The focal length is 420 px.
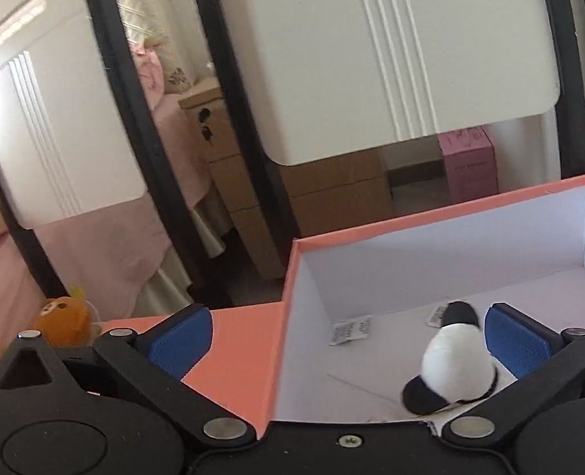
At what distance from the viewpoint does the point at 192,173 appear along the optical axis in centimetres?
105.8

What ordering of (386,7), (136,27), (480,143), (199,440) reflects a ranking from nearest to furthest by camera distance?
(199,440) < (386,7) < (480,143) < (136,27)

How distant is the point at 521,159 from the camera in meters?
0.700

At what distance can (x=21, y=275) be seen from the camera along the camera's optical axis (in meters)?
0.580

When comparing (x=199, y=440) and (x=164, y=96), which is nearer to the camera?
(x=199, y=440)

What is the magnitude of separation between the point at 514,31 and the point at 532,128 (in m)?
0.341

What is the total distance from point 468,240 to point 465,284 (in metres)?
0.054

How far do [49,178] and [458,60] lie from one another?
51.2 centimetres

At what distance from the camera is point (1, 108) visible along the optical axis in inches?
18.29

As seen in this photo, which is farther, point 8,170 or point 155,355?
point 8,170

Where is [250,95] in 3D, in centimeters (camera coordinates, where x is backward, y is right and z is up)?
(-37.6, -4.1, 13.1)

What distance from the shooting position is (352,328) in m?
0.428

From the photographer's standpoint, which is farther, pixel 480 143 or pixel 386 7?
pixel 480 143

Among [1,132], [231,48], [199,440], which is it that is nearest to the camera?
[199,440]

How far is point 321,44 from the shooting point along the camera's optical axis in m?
0.342

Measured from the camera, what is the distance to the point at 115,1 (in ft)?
1.257

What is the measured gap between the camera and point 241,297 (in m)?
1.174

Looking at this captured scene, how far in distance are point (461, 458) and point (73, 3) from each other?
510mm

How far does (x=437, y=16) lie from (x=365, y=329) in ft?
1.010

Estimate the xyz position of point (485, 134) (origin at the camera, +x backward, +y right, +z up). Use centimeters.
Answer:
(-99.2, 49.9, 26.5)

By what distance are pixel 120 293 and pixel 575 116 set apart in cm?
79.2

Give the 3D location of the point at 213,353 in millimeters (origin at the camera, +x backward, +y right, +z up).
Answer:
(-433, -86, -123)

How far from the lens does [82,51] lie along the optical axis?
0.399 metres
